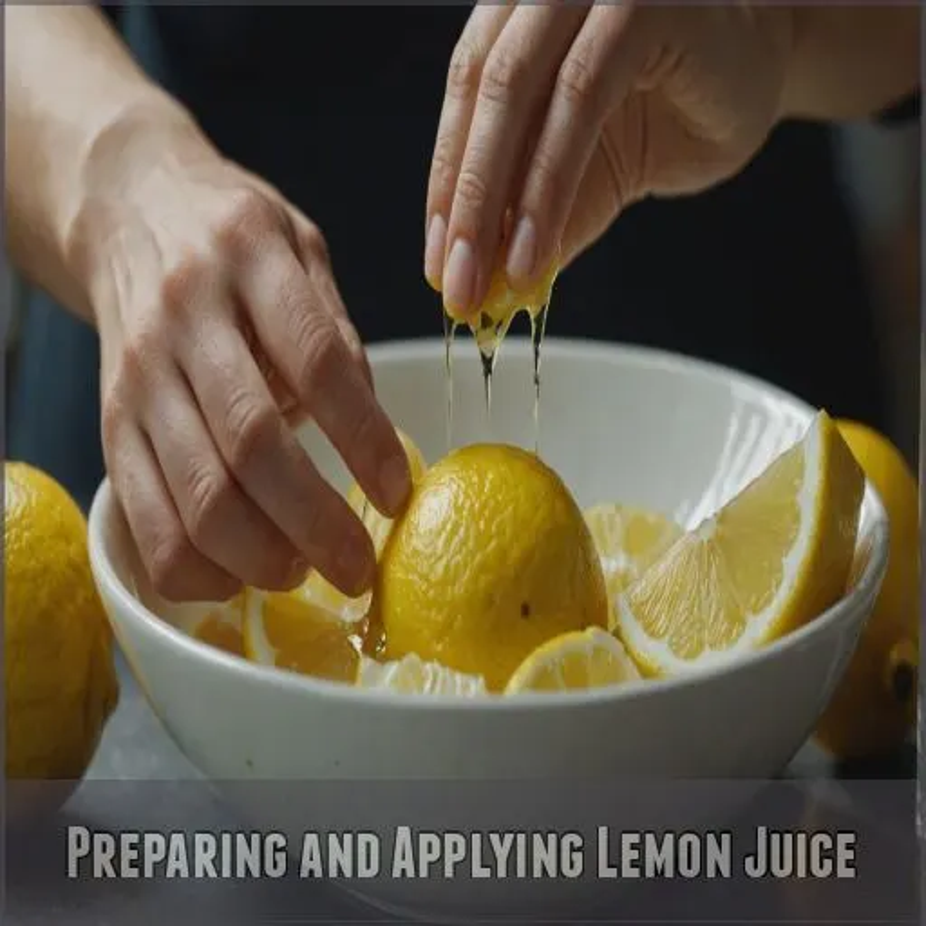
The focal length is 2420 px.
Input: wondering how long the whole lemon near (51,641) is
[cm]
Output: Around 9 cm long.
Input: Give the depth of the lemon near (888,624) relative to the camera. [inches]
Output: Looks like 28 in.
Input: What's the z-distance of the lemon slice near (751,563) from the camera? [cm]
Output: Close to 66 cm.
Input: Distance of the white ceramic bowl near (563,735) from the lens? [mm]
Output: It's 592 mm away.
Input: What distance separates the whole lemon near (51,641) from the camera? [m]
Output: I'd estimate 0.67 m.
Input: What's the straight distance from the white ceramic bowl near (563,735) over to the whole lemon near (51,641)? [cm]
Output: I get 16 cm.
